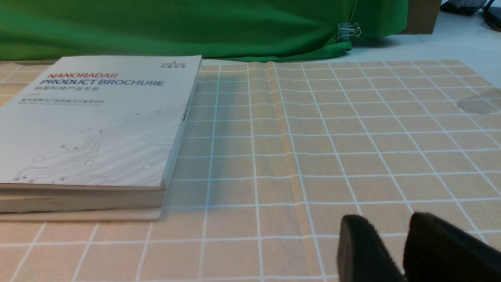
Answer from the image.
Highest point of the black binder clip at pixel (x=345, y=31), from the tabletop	0.047 meters.
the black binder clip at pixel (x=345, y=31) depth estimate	0.581 meters.
